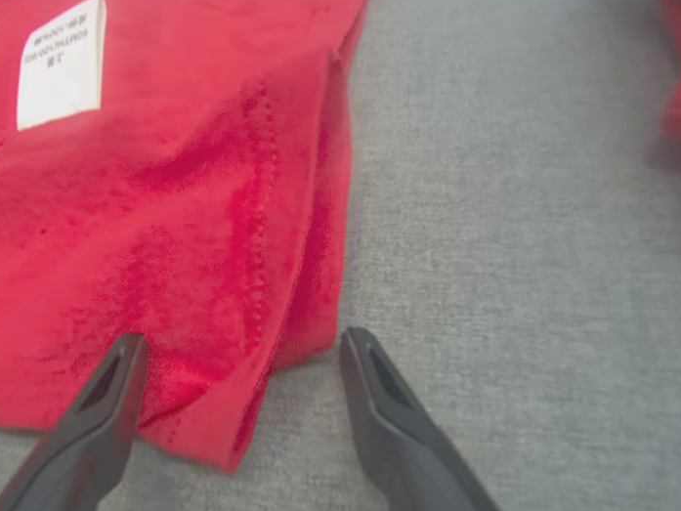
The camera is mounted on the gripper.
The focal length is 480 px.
estimated depth of the surface at x=586, y=104 ... 15.5 cm
estimated depth of the surface at x=434, y=380 ... 10.5 cm
estimated depth of the surface at x=502, y=480 ... 9.5 cm
estimated depth of the surface at x=429, y=12 ... 18.6 cm
estimated depth of the surface at x=160, y=47 ... 17.4 cm
